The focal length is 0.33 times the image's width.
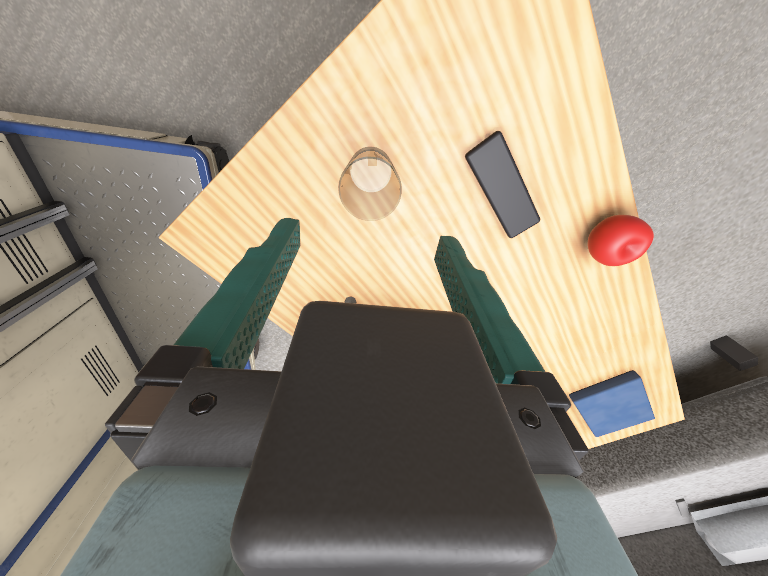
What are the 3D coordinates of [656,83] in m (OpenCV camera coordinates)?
(0.645, -0.484, 0.664)

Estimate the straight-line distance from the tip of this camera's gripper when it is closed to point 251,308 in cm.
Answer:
8.7

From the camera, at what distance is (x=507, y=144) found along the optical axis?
0.366 metres

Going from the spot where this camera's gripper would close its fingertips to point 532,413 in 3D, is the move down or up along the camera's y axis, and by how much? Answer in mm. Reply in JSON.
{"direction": "down", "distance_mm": 56}

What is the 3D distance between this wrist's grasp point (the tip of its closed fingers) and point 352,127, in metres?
0.253

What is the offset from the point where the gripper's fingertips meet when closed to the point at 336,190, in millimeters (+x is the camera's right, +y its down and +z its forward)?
(-58, -108, 227)

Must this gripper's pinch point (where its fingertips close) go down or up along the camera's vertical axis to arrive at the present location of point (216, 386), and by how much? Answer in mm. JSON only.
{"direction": "down", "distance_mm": 48}

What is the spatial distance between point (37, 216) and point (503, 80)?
865 millimetres

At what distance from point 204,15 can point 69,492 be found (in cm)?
113.4

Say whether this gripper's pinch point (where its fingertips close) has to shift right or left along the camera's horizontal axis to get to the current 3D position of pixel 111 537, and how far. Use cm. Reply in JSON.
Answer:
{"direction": "left", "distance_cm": 2.8}

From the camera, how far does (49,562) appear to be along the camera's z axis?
0.588 metres

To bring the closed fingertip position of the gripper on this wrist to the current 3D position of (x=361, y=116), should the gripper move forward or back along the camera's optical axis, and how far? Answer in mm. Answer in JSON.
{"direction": "forward", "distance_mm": 177}

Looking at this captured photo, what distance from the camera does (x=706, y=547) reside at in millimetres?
1286

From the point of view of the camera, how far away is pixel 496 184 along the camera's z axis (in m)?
0.381

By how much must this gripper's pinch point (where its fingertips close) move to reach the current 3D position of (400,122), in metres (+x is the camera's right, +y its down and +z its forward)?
(0.029, -0.177, 0.182)

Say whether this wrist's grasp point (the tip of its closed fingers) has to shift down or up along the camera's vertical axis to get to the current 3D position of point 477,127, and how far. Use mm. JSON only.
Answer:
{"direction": "up", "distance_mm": 174}

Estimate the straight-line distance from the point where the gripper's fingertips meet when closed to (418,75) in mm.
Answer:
270

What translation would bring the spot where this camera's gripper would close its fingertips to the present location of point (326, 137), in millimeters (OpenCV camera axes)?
(-65, -162, 189)

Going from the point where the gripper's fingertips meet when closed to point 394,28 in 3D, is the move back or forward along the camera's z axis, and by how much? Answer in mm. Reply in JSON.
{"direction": "forward", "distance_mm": 132}

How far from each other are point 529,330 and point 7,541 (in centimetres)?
116.2
